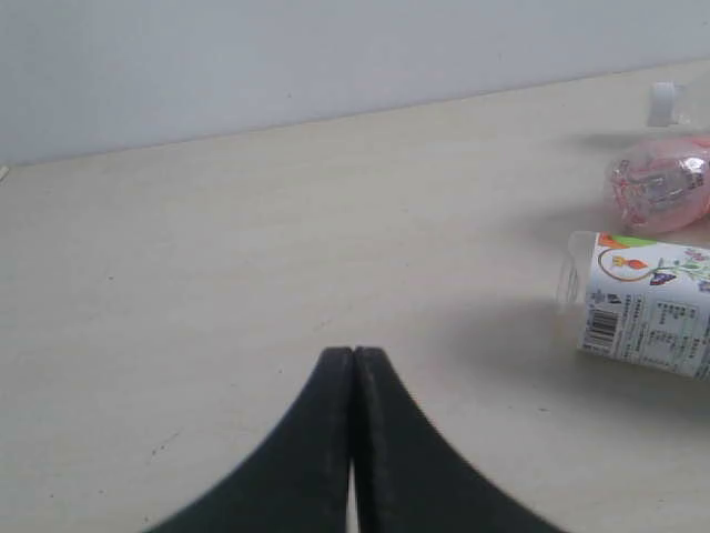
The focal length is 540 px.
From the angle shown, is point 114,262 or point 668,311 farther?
point 114,262

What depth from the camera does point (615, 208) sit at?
1.369ft

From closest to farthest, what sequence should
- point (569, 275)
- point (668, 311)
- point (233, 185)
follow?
point (668, 311), point (569, 275), point (233, 185)

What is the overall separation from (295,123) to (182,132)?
13.5 cm

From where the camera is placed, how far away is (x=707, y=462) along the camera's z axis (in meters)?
0.270

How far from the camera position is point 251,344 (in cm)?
37.5

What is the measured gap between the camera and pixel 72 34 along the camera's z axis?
57.6 cm

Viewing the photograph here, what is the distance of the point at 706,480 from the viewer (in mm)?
263

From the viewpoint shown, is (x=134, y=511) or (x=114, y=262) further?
(x=114, y=262)

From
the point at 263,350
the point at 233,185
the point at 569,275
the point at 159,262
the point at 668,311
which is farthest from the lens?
the point at 233,185

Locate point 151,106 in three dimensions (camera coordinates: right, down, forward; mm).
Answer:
(-232, -156, 633)

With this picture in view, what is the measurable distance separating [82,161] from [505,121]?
49.4 centimetres

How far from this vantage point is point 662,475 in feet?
0.878

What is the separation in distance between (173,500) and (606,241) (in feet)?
0.908

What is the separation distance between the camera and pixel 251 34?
1.952 feet

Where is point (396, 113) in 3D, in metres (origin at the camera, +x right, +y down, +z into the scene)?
(0.052, -0.154, 0.656)

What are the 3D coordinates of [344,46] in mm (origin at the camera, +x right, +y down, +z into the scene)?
(-10, -219, 614)

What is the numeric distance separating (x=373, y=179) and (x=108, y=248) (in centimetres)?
25.4

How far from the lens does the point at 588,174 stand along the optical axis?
1.619 feet

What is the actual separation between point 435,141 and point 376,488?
0.541 meters

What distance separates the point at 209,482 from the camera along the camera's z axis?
0.971ft

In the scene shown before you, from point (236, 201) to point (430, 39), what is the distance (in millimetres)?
289

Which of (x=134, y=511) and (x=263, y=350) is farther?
(x=263, y=350)
